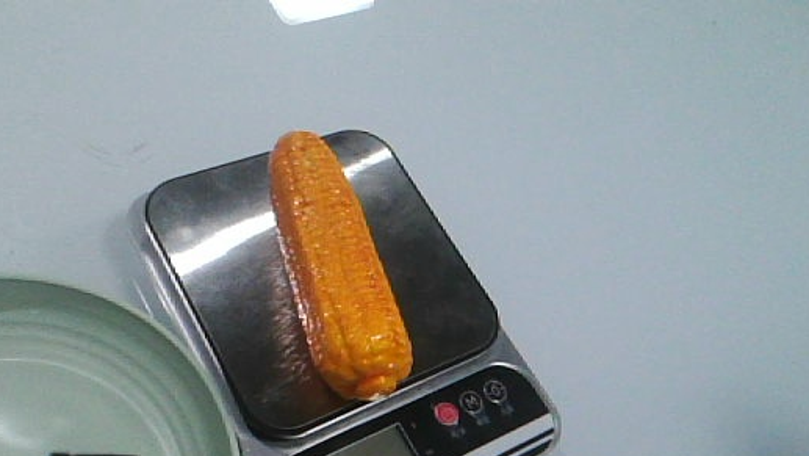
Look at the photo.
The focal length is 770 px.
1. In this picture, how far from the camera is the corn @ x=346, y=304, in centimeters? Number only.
31.2
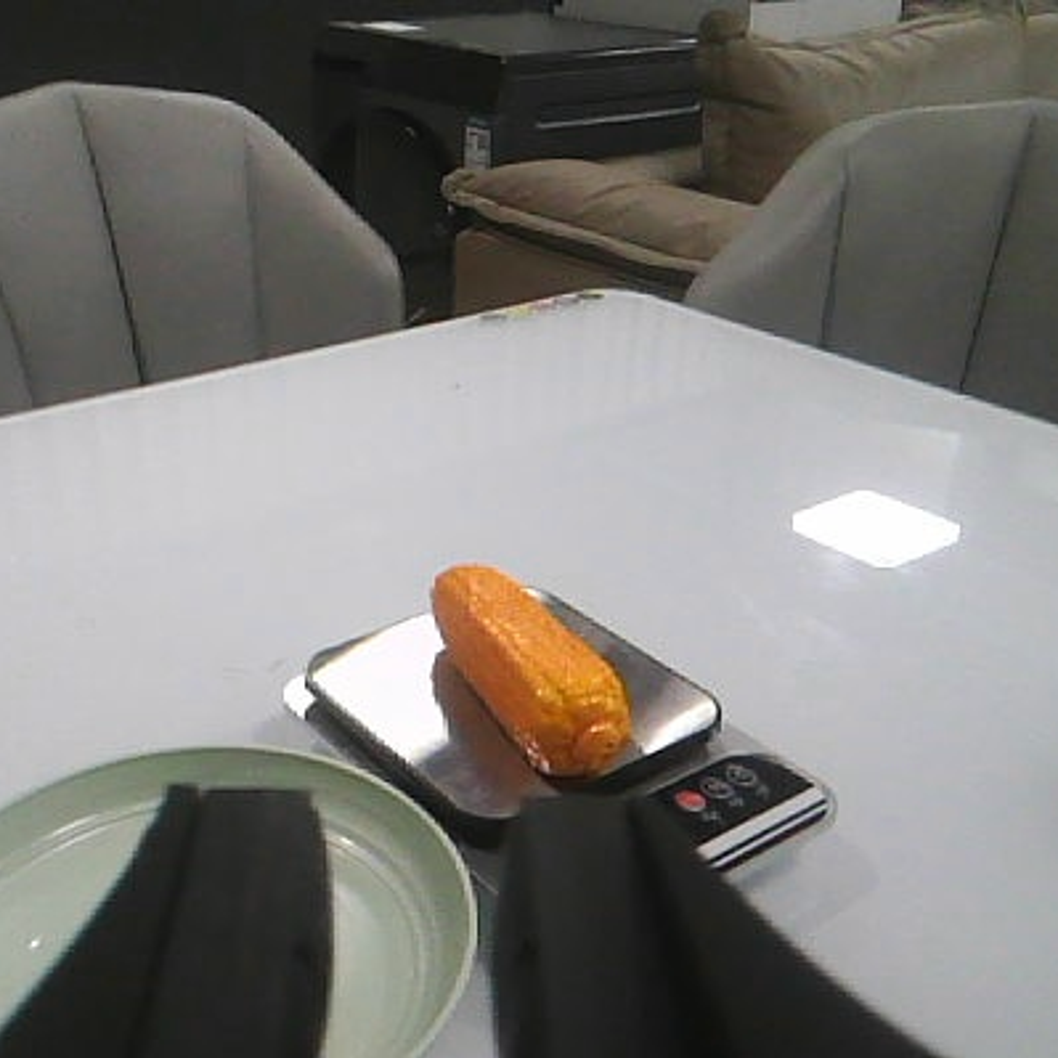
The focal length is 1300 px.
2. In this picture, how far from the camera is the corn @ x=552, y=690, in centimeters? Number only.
48.3
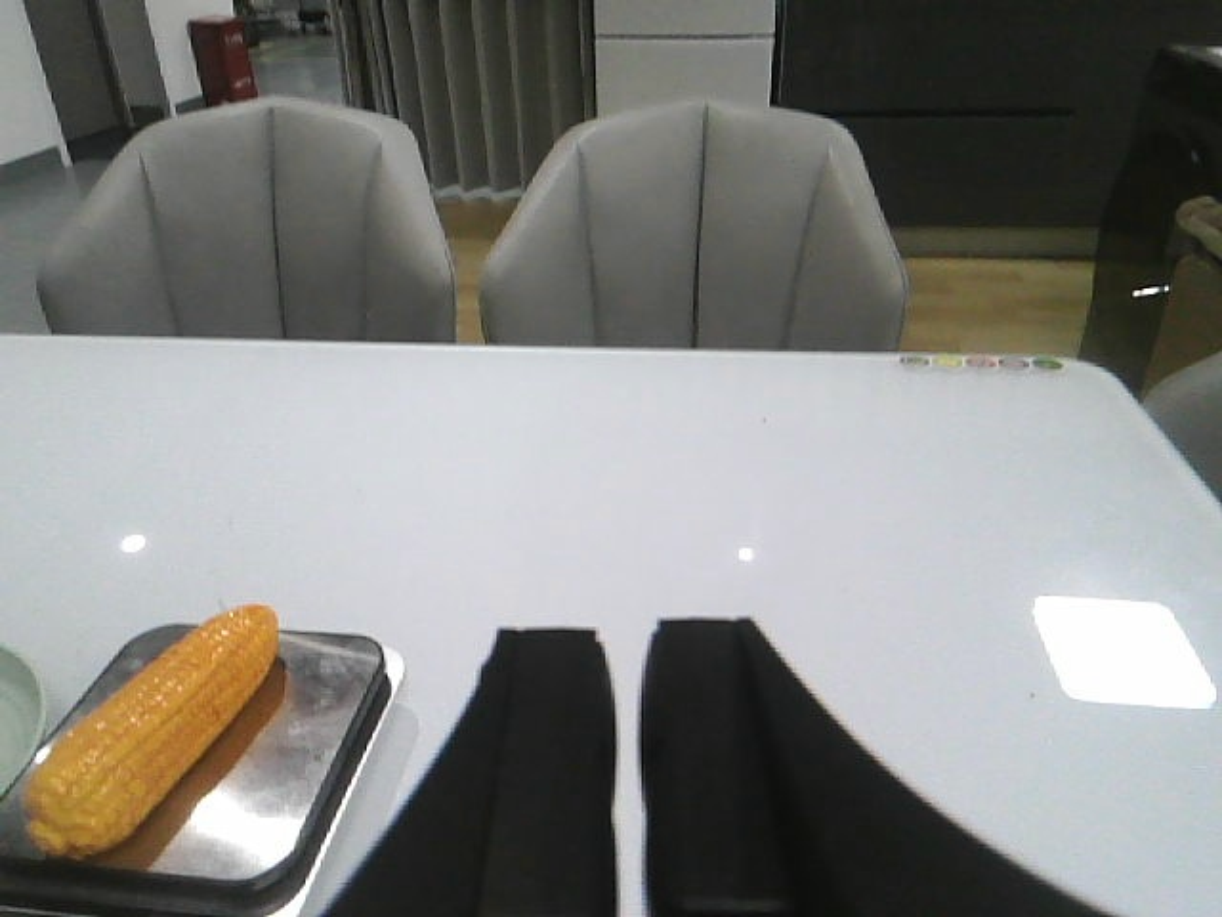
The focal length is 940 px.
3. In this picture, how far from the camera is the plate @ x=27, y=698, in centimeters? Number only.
47.9
